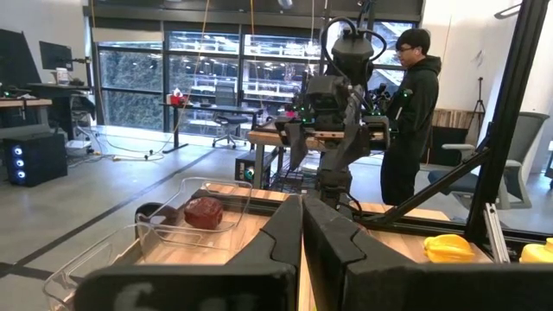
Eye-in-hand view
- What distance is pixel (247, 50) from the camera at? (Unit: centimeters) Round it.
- 449cm
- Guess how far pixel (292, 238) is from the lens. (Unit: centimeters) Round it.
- 7cm
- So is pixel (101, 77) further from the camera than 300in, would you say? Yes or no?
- no
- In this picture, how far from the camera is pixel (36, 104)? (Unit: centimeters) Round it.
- 296cm
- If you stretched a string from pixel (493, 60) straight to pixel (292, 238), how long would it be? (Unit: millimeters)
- 4867mm
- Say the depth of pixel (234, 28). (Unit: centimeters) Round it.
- 443cm
